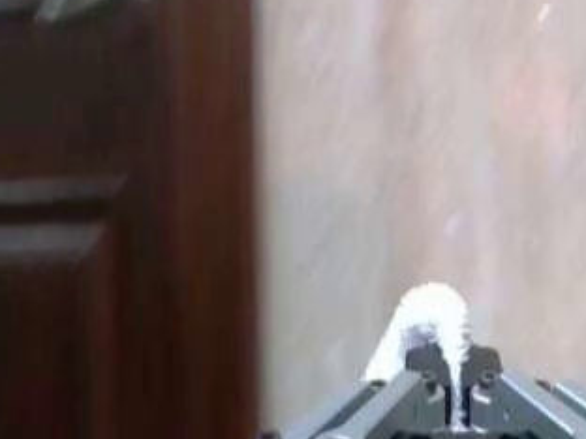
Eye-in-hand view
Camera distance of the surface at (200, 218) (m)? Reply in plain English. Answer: The surface at (200, 218) appears at a camera distance of 0.452 meters.
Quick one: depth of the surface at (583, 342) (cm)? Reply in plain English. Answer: The depth of the surface at (583, 342) is 34.8 centimeters.
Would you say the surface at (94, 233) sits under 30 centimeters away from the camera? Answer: no
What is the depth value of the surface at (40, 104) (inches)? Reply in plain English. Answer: The distance between the lens and the surface at (40, 104) is 23.5 inches.
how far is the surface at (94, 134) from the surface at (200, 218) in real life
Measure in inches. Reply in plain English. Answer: Going straight from the surface at (200, 218) to the surface at (94, 134) covers 6.8 inches.
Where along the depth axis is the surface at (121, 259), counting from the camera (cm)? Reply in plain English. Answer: The camera sees the surface at (121, 259) at a depth of 56.7 centimeters.
